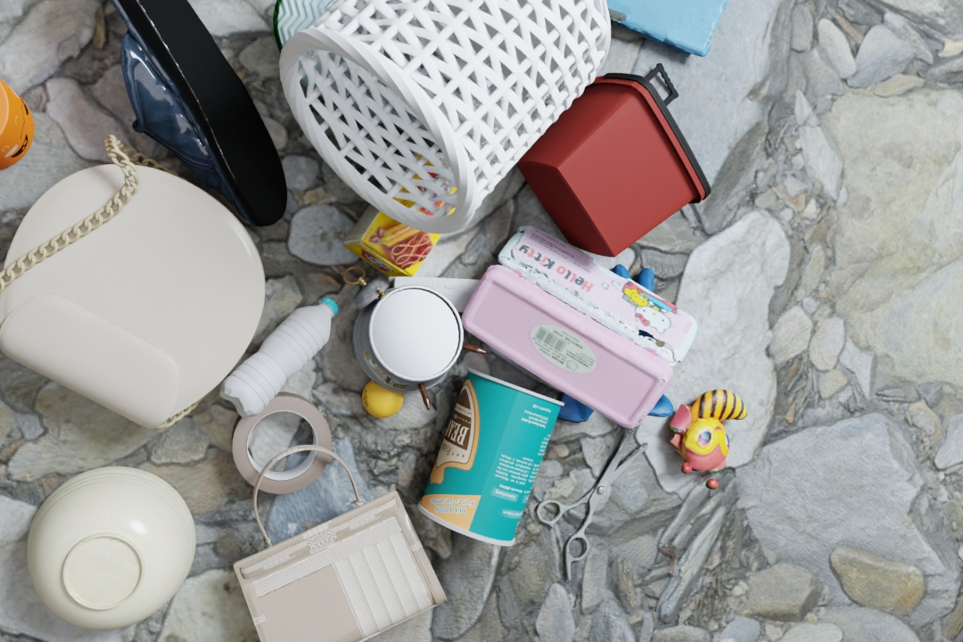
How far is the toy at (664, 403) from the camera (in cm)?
84.2
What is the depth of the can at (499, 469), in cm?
79.6
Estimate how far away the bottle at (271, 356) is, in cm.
76.3
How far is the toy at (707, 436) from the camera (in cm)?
88.0
